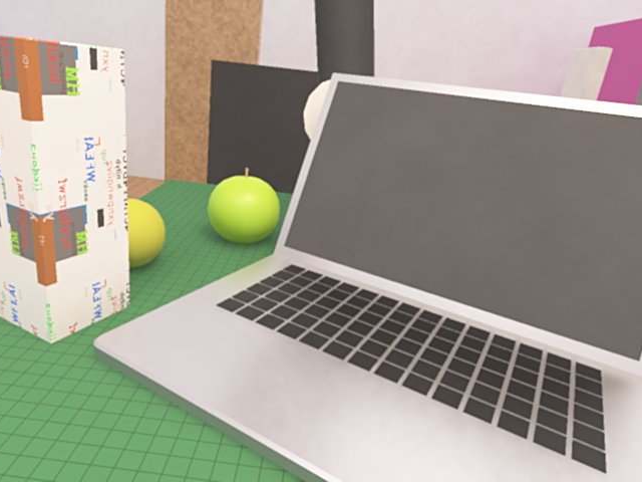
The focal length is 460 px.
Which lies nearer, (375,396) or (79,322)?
(375,396)

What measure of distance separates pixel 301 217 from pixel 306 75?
61.4 centimetres

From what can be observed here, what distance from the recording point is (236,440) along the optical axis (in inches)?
9.49

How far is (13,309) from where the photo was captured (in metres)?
0.31

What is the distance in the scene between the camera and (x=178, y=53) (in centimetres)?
207.3

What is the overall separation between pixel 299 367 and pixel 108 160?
0.19 metres

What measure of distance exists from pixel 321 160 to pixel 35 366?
1.006ft

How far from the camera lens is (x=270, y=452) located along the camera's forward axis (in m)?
0.23

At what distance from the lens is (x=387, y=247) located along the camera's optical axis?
0.42 metres

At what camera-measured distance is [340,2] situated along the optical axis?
0.50 metres

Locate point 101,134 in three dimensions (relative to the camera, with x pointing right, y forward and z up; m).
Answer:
(-0.144, 0.294, 0.070)

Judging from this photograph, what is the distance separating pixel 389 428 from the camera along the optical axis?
0.827 ft

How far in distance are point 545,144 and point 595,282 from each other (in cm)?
11.8

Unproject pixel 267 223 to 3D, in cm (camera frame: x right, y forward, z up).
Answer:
(-5.8, 49.2, 1.9)

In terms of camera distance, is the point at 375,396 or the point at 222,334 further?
the point at 222,334

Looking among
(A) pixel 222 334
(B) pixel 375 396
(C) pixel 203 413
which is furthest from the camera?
(A) pixel 222 334

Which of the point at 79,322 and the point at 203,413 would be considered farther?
the point at 79,322

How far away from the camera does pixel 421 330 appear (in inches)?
14.08

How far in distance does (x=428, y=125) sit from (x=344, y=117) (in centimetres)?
8.6

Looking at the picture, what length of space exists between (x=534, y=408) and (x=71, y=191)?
31.9cm

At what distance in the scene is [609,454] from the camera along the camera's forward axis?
257mm

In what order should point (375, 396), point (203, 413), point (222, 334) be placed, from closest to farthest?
1. point (203, 413)
2. point (375, 396)
3. point (222, 334)

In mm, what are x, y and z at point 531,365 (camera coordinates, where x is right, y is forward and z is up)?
(148, 330, -88)
